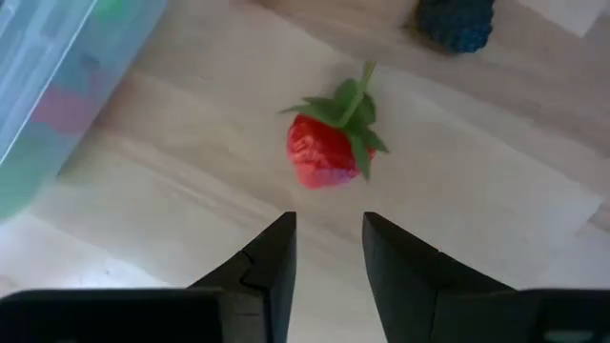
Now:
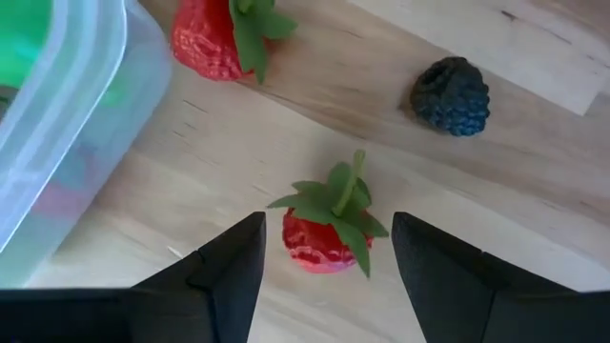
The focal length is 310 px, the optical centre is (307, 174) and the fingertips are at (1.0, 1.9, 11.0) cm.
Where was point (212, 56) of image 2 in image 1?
out of view
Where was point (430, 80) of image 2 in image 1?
out of view
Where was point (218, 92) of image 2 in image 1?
[225, 8]
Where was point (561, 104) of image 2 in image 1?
[563, 24]
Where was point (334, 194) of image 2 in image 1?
[339, 109]
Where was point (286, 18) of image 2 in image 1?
out of view
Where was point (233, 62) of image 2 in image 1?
out of view
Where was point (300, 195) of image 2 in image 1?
[309, 105]
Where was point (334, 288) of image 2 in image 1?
[331, 204]
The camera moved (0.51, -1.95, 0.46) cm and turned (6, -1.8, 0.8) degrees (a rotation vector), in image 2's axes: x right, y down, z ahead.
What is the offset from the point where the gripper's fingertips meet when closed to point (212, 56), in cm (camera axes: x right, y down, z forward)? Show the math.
In image 1: out of view, so can't triangulate
Depth by eye: about 9.6 cm
Right of the camera = (x - centre x) * depth / focal length = (212 - 307) * 9.6 / 310 = -2.9 cm
Down from the camera = (y - centre y) * depth / focal length = (56 - 174) * 9.6 / 310 = -3.7 cm
Offset = (right, down, depth) - fingertips = (-2.9, -3.7, 9.6) - (1.0, 1.9, 11.0) = (-3.9, -5.6, -1.4) cm
Between the fingers? no
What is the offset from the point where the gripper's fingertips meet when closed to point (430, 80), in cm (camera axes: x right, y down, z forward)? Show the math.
In image 1: out of view, so can't triangulate
Depth by eye: about 10.5 cm
Right of the camera = (x - centre x) * depth / focal length = (430 - 307) * 10.5 / 310 = 4.2 cm
Down from the camera = (y - centre y) * depth / focal length = (80 - 174) * 10.5 / 310 = -3.2 cm
Offset = (right, down, depth) - fingertips = (4.2, -3.2, 10.5) - (1.0, 1.9, 11.0) = (3.2, -5.1, -0.5) cm
Between the fingers? no
